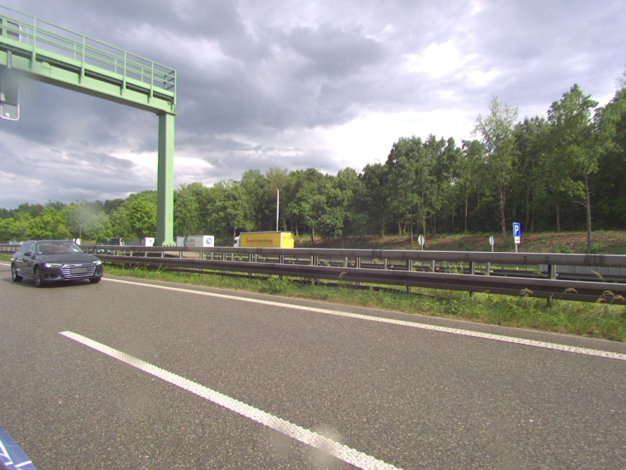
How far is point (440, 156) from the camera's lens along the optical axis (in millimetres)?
57466

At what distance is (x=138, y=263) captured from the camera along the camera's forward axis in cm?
1608

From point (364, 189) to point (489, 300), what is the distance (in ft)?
200

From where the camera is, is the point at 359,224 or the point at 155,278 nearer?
the point at 155,278

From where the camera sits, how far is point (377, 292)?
8883 mm

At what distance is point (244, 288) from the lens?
35.9 ft

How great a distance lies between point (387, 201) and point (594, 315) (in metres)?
59.9

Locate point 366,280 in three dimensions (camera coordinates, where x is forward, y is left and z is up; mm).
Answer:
(8821, -1188, -990)

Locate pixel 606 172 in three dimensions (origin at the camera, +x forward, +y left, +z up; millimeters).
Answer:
(49513, -36174, 7514)

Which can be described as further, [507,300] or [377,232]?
[377,232]

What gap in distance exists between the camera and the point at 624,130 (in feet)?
150

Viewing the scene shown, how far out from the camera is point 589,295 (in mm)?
6193

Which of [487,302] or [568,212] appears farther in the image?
[568,212]

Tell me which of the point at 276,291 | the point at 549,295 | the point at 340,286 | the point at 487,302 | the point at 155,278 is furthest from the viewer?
the point at 155,278

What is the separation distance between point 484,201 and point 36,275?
209ft

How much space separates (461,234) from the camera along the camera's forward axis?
66524 millimetres

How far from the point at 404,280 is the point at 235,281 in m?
5.33

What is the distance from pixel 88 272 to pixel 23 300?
3.46 metres

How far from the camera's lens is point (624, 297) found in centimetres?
586

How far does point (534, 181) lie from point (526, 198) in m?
10.1

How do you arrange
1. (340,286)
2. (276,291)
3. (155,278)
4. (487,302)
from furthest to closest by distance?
(155,278), (276,291), (340,286), (487,302)

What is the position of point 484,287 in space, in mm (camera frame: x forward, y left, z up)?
(7179, -3076, -910)

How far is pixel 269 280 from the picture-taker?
1037cm
